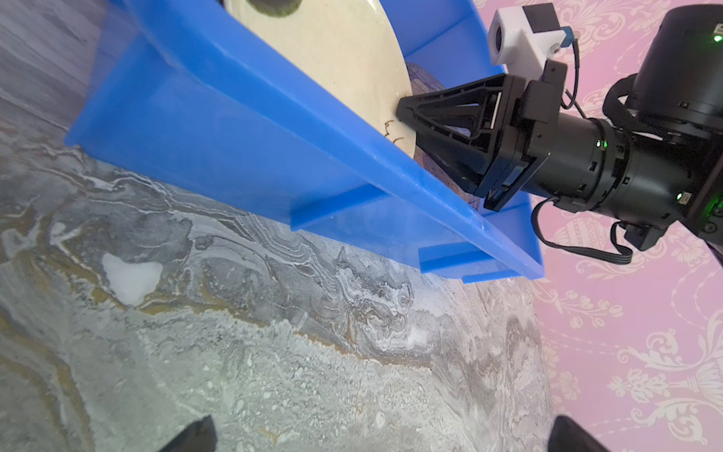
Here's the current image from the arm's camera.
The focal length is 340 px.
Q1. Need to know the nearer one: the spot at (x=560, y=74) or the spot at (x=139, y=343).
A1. the spot at (x=139, y=343)

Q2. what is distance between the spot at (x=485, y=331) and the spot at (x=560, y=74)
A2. 31.7 cm

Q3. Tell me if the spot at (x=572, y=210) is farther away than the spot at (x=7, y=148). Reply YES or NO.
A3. YES

